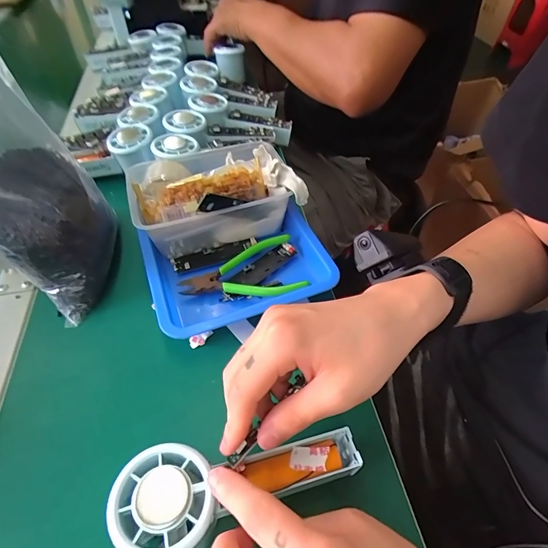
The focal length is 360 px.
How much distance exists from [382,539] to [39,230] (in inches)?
12.83

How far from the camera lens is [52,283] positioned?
0.324 meters

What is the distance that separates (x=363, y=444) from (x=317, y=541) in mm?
110

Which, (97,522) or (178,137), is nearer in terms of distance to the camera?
(97,522)

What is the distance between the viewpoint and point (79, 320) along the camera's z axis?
343 mm

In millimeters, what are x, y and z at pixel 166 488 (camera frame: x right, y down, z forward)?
(-59, 118, 198)

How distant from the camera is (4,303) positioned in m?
0.360

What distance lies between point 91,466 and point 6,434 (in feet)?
0.260

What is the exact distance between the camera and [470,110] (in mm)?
1488

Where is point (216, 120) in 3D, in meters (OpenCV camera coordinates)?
(-0.080, -0.213, 0.497)

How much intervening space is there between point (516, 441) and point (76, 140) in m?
0.568

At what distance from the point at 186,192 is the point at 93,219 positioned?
0.092 m

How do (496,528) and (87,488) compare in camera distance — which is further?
(87,488)

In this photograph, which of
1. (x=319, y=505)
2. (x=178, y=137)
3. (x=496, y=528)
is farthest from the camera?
(x=178, y=137)

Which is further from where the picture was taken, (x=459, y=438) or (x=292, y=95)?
(x=292, y=95)

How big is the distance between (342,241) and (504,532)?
53.1 cm

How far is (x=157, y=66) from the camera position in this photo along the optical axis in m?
0.591

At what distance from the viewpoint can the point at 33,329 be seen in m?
0.331

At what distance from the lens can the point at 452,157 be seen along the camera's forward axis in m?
1.084

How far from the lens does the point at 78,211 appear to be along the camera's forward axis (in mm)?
323

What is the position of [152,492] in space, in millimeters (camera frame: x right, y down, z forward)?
(-67, 119, 196)

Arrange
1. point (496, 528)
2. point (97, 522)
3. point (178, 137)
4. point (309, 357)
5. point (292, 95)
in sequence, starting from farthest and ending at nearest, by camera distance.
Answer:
point (292, 95) > point (178, 137) > point (97, 522) > point (496, 528) > point (309, 357)

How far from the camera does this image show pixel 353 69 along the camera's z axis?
1.563 feet
